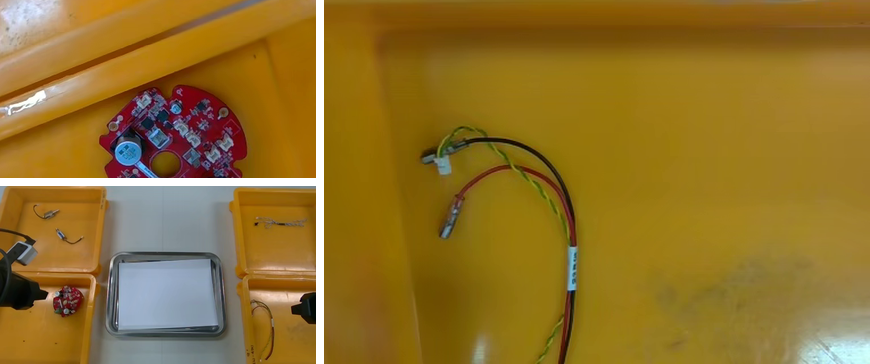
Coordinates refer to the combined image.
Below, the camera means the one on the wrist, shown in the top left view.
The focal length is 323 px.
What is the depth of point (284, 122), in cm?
22.1
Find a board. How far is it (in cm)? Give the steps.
Location: (176, 152)
Edge pixels: (105, 167), (244, 139)
Span in pixels = √((244 - 105)² + (167 - 139)²) = 142 px
Actual span ≈ 9.2 cm
Distance = focal length × actual span / span in pixels = 323 × 9.2 / 142 = 20.9 cm
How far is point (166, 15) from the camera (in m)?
0.136
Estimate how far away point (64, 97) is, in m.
0.138
